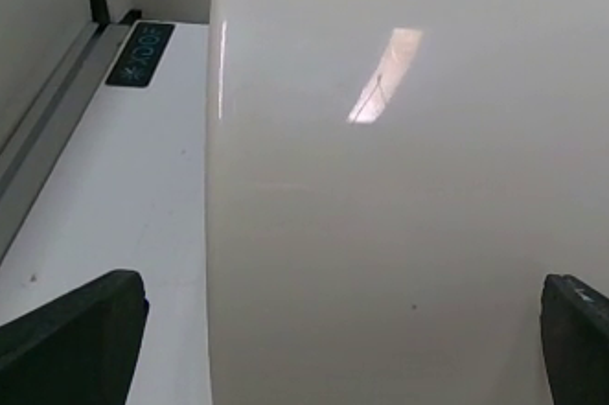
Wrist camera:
the large cream cylinder box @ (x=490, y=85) lateral offset from the jaws	3 centimeters to the right
the large cream cylinder box offset from the jaw tips along pointing direction	3 centimeters
